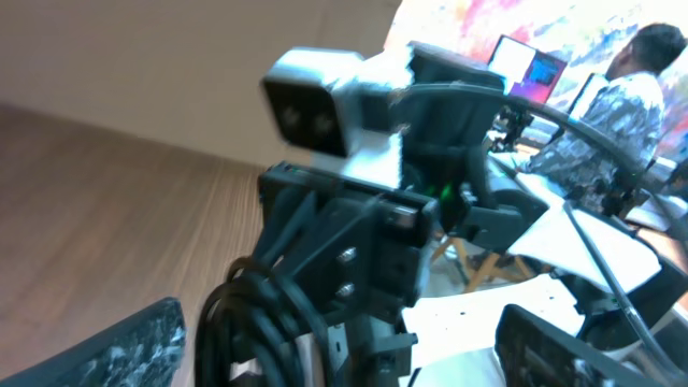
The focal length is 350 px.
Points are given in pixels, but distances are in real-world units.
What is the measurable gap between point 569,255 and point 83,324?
1.824ft

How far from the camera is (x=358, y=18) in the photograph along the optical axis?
0.706 meters

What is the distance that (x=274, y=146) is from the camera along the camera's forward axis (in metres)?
0.842

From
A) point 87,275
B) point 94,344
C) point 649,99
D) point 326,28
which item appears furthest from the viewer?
point 649,99

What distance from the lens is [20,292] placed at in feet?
1.416

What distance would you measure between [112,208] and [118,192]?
4.5 cm

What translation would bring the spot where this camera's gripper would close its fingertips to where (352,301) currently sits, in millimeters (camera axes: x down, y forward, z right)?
(16, 65, 4)

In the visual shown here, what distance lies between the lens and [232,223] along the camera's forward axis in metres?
0.667

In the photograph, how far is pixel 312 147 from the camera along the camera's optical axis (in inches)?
6.82

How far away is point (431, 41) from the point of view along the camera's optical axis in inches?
87.04

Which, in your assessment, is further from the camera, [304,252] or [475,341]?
[475,341]

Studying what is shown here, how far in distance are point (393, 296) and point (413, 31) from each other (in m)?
2.310

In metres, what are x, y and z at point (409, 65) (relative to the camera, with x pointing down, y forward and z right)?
(-0.076, 0.205, 0.038)

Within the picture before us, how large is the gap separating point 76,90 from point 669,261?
39.51 inches

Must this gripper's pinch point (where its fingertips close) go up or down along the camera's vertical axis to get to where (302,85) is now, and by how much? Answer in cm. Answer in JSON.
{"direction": "up", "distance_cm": 7.9}

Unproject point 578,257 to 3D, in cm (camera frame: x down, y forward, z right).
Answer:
(6.1, 33.2, 22.5)

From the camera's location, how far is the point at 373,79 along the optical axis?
155 millimetres

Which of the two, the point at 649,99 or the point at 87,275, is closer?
the point at 87,275

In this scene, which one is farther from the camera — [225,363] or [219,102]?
[219,102]

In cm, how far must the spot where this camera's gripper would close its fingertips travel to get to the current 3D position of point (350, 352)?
32.2

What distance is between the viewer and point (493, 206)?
254 millimetres

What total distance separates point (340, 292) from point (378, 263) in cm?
2.3

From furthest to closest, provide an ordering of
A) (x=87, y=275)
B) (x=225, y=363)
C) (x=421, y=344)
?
1. (x=87, y=275)
2. (x=421, y=344)
3. (x=225, y=363)

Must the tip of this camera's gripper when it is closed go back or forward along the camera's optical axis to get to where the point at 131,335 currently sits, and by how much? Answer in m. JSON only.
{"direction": "back", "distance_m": 0.021}

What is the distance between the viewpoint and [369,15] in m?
0.703

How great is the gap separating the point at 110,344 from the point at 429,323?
36.2 centimetres

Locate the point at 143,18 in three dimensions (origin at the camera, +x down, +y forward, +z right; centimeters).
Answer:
(-33.9, 66.6, -38.9)
